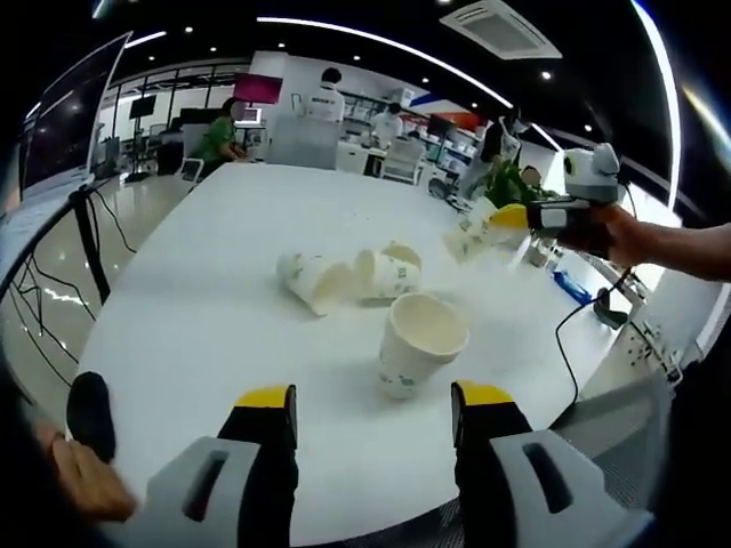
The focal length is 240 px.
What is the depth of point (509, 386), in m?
0.272
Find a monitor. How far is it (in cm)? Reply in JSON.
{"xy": [255, 88], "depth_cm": 183.9}
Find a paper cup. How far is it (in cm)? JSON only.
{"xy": [384, 276], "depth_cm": 32.5}
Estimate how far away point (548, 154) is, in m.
4.357
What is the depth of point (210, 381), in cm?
18.5
